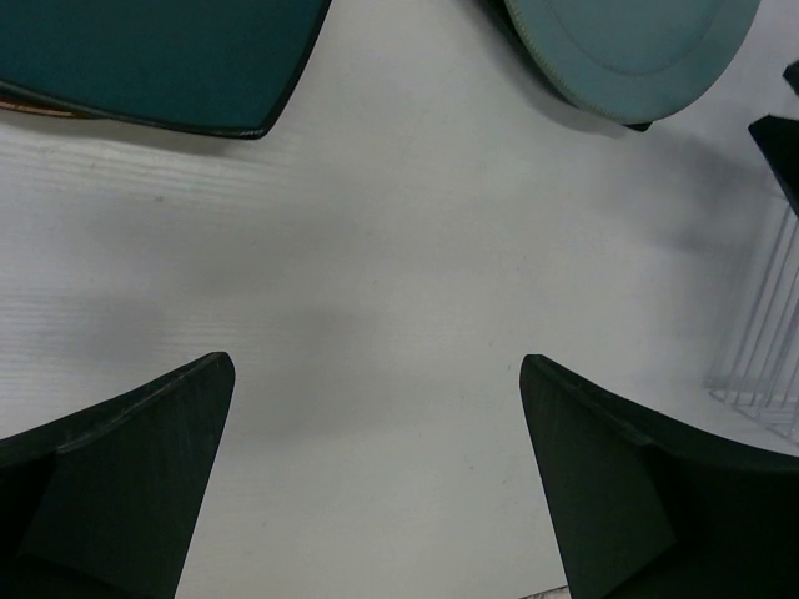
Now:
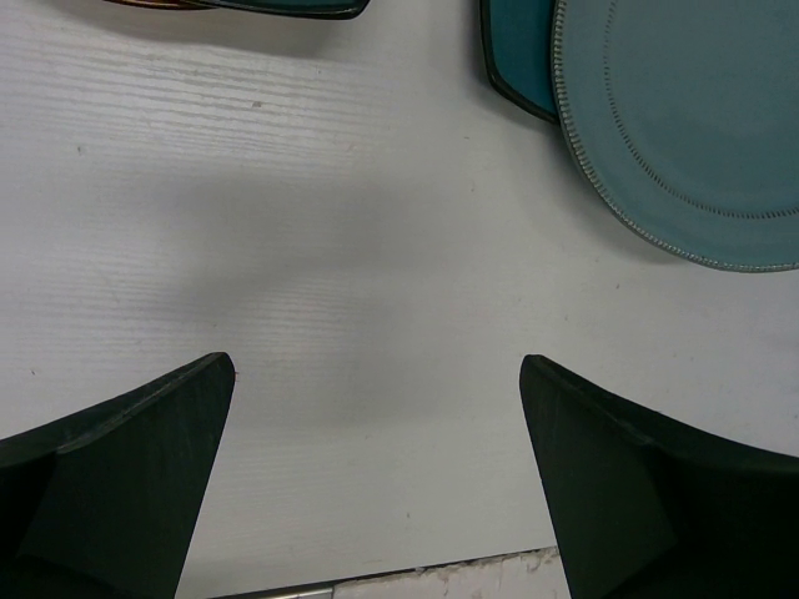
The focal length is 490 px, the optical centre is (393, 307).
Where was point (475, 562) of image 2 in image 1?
out of view
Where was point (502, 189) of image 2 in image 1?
[402, 279]
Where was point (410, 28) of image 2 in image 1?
[315, 132]
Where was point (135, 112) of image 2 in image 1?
[22, 204]
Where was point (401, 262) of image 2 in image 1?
[304, 349]
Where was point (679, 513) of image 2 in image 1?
on the gripper
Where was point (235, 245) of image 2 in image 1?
[130, 336]
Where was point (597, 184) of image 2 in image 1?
moved
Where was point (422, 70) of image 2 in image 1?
[327, 170]
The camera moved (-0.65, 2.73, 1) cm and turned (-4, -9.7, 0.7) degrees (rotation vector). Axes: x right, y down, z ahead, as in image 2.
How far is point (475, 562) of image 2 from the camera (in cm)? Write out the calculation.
Same point in image 1: out of view, so can't triangulate
Depth by eye ≈ 33.1 cm
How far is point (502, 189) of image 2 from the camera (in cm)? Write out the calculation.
Same point in image 1: (402, 279)
Lens distortion: small
Without the rotation = (402, 279) rotated by (4, 9.7, -0.7) degrees = (486, 243)
Parallax in y = 243 - 189 = 54 px
Pixels from centre = 243 - 307 = -64 px
Depth = (focal length · move down - pixels from centre · move ahead) / parallax = (490 · 2.73 - (-64) · 1) / 54 = (1337.7 - (-64)) / 54 = 1401.7 / 54 = 26.0 cm
